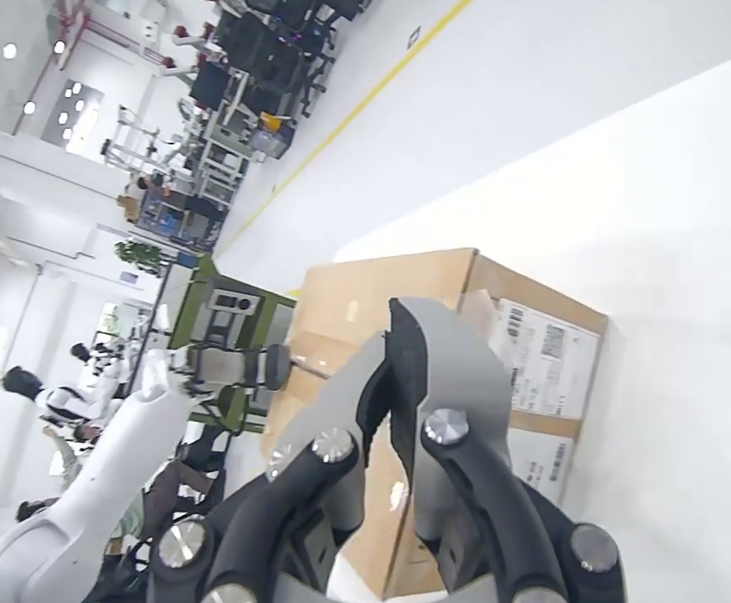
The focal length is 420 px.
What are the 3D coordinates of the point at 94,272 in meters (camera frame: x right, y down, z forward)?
(-3.796, -0.420, 6.002)

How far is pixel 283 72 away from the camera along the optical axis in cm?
387.0

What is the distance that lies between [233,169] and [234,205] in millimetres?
458

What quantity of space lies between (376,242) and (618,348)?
50.3cm

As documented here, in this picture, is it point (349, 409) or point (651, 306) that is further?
point (651, 306)

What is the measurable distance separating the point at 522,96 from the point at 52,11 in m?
7.651

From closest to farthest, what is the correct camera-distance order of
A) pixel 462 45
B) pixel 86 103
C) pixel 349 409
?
pixel 349 409
pixel 462 45
pixel 86 103

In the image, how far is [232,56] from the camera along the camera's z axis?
12.207 feet

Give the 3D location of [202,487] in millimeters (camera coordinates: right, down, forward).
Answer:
(-1069, 1199, 2664)

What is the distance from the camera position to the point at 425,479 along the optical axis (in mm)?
81

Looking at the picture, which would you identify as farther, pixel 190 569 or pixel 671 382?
pixel 671 382

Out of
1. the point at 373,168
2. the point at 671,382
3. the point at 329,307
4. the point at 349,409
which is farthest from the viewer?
the point at 373,168

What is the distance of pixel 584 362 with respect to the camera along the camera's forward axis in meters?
0.328

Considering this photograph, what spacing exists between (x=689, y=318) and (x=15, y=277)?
7.774 meters

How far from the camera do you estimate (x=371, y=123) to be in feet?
8.765

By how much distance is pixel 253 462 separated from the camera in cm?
251.7

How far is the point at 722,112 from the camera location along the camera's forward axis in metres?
0.296

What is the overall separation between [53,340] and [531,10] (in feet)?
22.144

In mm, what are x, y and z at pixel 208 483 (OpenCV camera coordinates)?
(-1048, 1186, 2698)

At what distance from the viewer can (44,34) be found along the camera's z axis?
617.3 cm

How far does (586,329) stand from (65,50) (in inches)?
320.83

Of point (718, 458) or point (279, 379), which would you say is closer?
point (718, 458)

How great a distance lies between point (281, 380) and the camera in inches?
19.96
